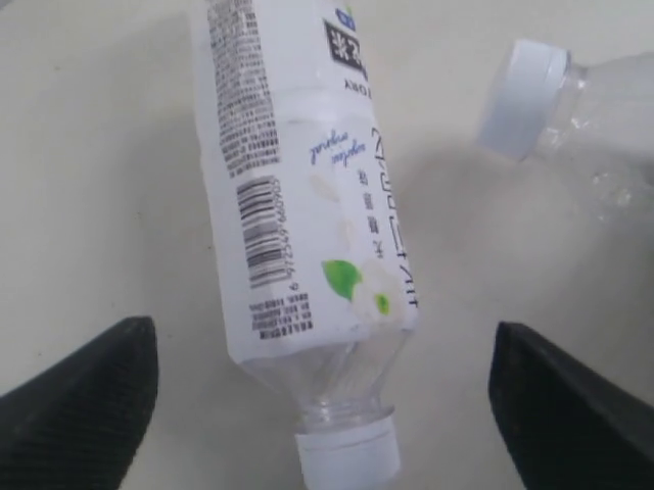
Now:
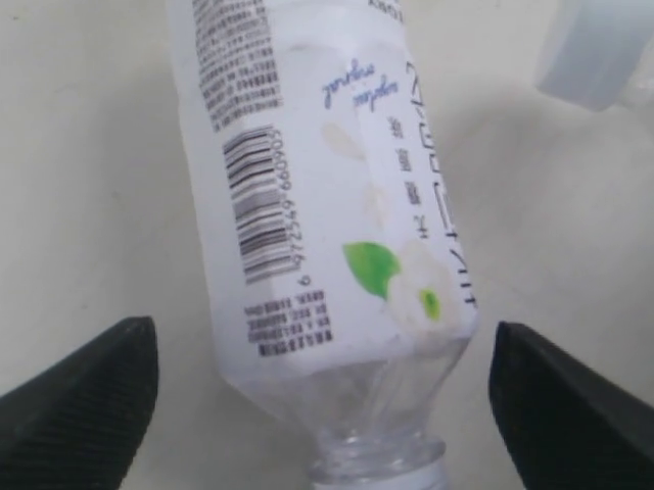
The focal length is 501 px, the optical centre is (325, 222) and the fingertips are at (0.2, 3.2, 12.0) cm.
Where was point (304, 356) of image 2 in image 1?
[292, 339]
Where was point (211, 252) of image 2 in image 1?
[224, 265]
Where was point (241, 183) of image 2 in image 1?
[250, 215]
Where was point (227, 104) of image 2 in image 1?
[240, 159]
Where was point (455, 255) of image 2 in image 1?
[403, 270]
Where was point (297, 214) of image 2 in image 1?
[290, 239]
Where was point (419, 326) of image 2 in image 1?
[374, 319]
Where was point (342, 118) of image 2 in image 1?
[323, 172]
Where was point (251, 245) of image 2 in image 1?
[256, 260]
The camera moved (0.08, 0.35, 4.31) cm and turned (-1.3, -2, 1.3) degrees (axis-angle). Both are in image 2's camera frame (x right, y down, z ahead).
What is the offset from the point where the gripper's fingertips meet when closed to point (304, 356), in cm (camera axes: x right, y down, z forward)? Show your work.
Same point in image 1: (292, 339)
Lens distortion: small
Without the rotation = (292, 339) rotated by (1.3, 2, -1.3) degrees = (312, 327)
Shift in y = 327 - 356 = -29 px
Pixels from centre = 327 - 222 = 105 px
Depth = (focal length · move down - pixels from centre · move ahead) / shift = (501 · 0.35 - 105 · 4.31) / (-29) = (175.35 - 452.55) / (-29) = -277.2 / (-29) = 9.6 cm
Right of the camera = (x - centre x) · depth / focal length = (304 - 325) · 9.6 / 501 = -0.4 cm
Down from the camera = (y - centre y) · depth / focal length = (356 - 222) · 9.6 / 501 = 2.6 cm
From the fingertips = (right, down, depth) - fingertips = (-0.4, 2.6, 9.6) - (0.2, 3.2, 12.0) = (-0.6, -0.6, -2.4) cm
Would the fingertips close on that exact spot? maybe
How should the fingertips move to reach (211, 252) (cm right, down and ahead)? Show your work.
Same point in image 1: (224, 265)
Lens distortion: small
Without the rotation = (224, 265) rotated by (1.3, 2, -1.3) degrees = (243, 255)
Shift in x = 243 - 211 = 32 px
Pixels from centre = 243 - 325 = -82 px
Depth = (focal length · move right - pixels from centre · move ahead) / shift = (501 · 0.08 - (-82) · 4.31) / 32 = (40.08 - (-353.42)) / 32 = 393.5 / 32 = 12.3 cm
Right of the camera = (x - centre x) · depth / focal length = (211 - 325) · 12.3 / 501 = -2.8 cm
Down from the camera = (y - centre y) · depth / focal length = (252 - 222) · 12.3 / 501 = 0.7 cm
From the fingertips = (right, down, depth) - fingertips = (-2.8, 0.7, 12.3) - (0.2, 3.2, 12.0) = (-3.0, -2.5, 0.3) cm
Would the fingertips close on that exact spot? no
